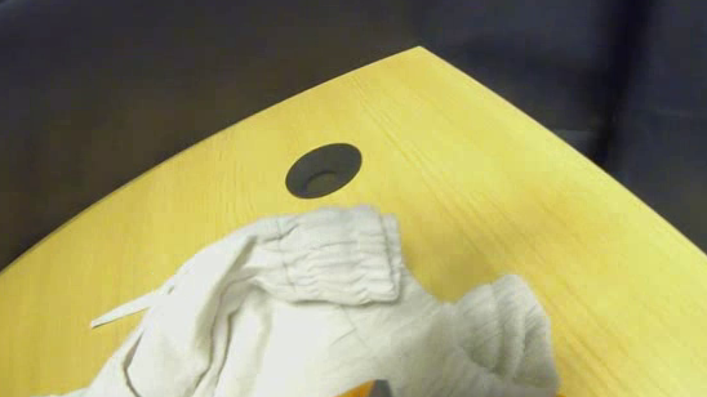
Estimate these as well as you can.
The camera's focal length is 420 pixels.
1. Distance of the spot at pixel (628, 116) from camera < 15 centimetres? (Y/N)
N
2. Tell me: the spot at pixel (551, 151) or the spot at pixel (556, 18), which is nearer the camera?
Going with the spot at pixel (551, 151).
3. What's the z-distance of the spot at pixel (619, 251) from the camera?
Maybe 16 centimetres.
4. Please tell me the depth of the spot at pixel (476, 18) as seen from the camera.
I'd say 36 centimetres.
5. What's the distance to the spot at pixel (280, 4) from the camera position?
Estimated at 30 centimetres.
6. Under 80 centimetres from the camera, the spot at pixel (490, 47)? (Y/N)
Y
